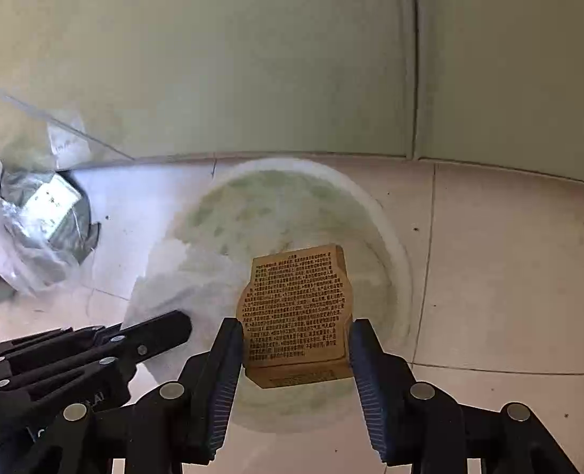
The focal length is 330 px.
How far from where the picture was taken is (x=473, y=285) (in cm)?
29.1

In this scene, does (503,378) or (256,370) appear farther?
(503,378)

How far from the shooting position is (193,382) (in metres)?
0.079

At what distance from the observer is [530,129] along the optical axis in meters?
0.138

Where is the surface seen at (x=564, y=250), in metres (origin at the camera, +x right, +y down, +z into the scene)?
(0.287, 0.011, 0.258)

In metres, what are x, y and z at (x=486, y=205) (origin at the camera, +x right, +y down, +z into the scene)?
(0.190, -0.032, 0.280)

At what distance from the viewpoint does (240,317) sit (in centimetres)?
12.5

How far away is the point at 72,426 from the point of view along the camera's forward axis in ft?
0.180

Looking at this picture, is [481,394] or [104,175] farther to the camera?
[104,175]

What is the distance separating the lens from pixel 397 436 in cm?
6.2

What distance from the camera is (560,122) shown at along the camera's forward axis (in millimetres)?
121

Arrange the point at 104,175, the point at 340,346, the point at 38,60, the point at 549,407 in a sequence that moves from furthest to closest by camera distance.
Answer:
the point at 104,175 > the point at 549,407 > the point at 38,60 > the point at 340,346

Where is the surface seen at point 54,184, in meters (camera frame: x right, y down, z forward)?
(-0.410, -0.095, 0.454)

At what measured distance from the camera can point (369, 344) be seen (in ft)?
0.320

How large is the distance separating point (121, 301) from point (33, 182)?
26.7cm

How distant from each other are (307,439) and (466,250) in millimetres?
276

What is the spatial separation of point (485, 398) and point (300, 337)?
0.279 metres

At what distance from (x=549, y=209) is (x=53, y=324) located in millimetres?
762

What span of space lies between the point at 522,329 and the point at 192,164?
0.440m

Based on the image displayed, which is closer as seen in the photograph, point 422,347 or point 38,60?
point 38,60

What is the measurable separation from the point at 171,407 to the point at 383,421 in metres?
0.051

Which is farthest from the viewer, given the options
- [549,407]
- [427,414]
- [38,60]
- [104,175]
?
[104,175]

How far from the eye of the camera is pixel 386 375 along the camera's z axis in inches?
3.20
